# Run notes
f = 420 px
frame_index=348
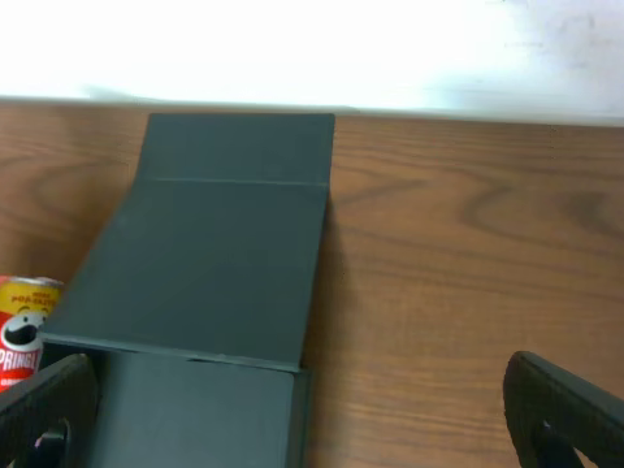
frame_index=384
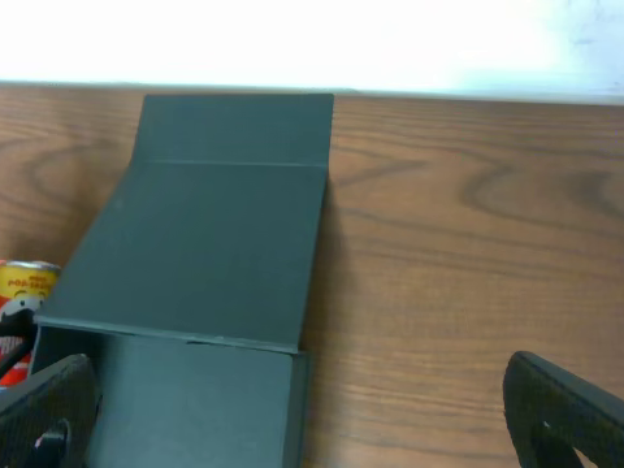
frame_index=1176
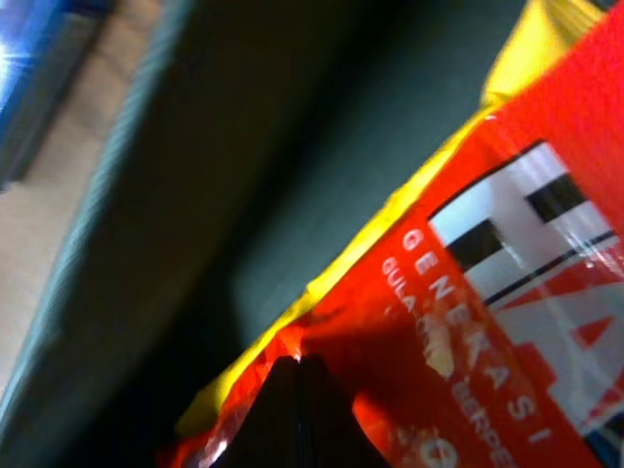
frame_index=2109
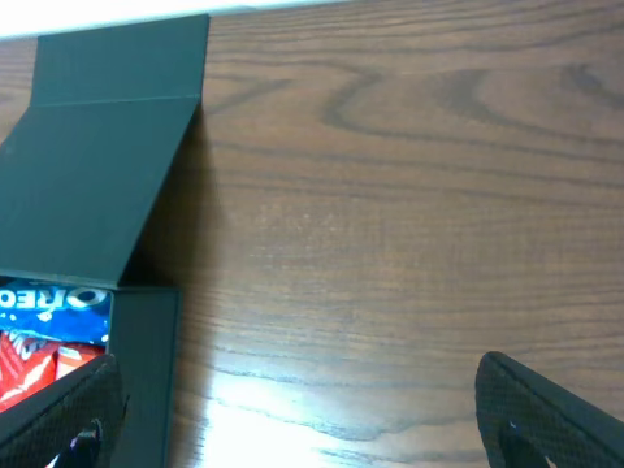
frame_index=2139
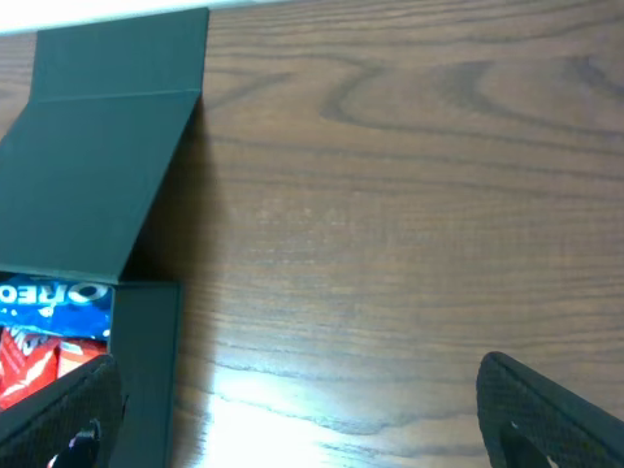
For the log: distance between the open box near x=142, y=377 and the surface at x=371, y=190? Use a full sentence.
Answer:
The segment joining the open box near x=142, y=377 and the surface at x=371, y=190 has a length of 22.0 centimetres.
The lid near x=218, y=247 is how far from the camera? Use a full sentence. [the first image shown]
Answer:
The lid near x=218, y=247 lies at roughly 35.5 centimetres from the camera.
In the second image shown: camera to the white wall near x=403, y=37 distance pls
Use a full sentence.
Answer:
The white wall near x=403, y=37 is at a depth of 35.8 centimetres.
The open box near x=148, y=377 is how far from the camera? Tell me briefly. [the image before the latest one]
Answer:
The depth of the open box near x=148, y=377 is 31.5 centimetres.
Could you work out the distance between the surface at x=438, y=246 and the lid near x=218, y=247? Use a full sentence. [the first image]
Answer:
In the real scene, the surface at x=438, y=246 and the lid near x=218, y=247 are separated by 19.0 centimetres, point to point.
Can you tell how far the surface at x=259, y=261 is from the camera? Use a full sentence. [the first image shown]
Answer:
Looking through the camera, the surface at x=259, y=261 is about 34.0 centimetres away.
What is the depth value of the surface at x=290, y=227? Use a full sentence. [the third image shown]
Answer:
Looking through the camera, the surface at x=290, y=227 is about 12.5 centimetres away.
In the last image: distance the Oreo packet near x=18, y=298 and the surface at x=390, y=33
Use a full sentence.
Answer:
The Oreo packet near x=18, y=298 and the surface at x=390, y=33 sit about 34.9 centimetres from each other.
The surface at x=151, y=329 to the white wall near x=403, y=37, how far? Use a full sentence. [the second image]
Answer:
The real-world distance between the surface at x=151, y=329 and the white wall near x=403, y=37 is approximately 30.7 centimetres.
